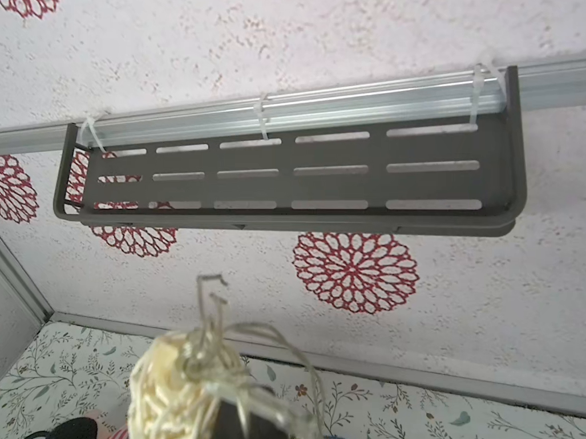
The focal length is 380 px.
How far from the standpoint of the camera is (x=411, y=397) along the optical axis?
0.59 meters

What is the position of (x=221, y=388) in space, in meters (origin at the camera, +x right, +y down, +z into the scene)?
(-0.020, 0.042, 0.104)

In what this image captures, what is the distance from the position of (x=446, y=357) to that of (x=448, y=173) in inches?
14.34

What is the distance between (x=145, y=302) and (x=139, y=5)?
0.54 m

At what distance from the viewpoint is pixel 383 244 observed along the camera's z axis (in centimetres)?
51.8

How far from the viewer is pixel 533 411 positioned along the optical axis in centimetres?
54.8

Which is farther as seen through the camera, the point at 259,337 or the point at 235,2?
the point at 259,337

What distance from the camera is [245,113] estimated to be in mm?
402

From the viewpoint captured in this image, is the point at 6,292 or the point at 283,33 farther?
the point at 6,292

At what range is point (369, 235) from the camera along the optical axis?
1.686ft

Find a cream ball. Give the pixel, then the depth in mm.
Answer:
(174,415), 108 mm

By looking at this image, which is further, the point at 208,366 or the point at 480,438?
the point at 480,438

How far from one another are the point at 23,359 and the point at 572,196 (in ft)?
3.16

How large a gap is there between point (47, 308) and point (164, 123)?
698 millimetres

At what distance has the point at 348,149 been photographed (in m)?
0.38

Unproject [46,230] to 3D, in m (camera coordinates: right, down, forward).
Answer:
(-0.481, 0.020, 0.694)

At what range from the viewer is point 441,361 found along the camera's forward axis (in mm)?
620

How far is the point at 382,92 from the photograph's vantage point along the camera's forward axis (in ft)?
1.19
